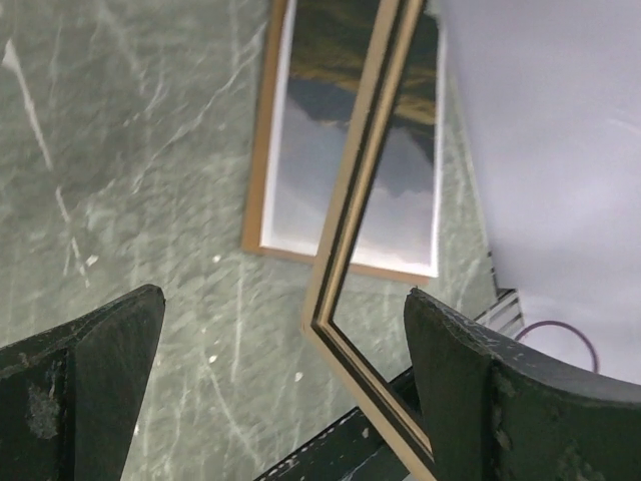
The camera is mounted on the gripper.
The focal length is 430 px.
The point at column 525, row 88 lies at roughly 682 mm from the camera.
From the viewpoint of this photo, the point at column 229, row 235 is 425 mm away.
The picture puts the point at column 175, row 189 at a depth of 392 mm.
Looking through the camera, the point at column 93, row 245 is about 343 mm away.
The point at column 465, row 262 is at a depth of 697 mm.
